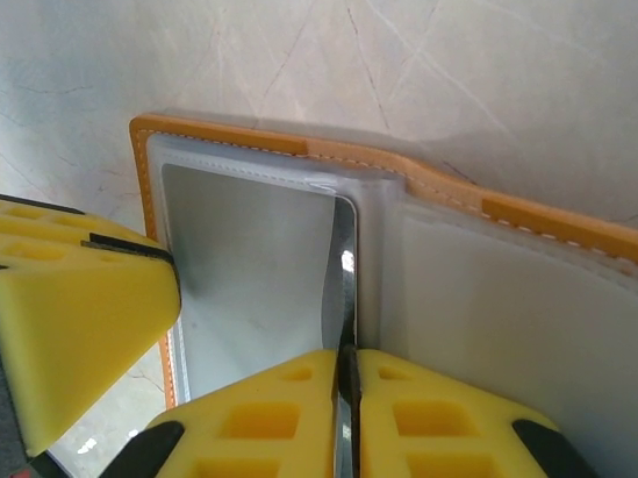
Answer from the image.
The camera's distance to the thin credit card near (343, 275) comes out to 3 in.
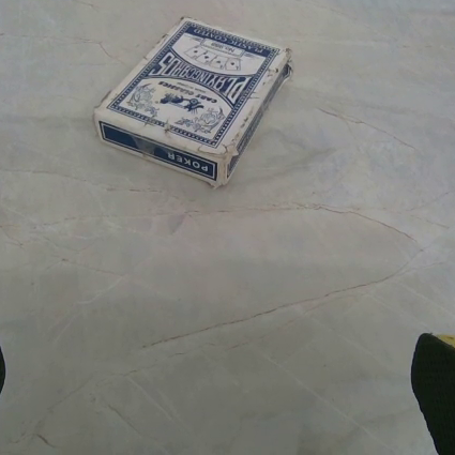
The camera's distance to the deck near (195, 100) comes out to 8 in.
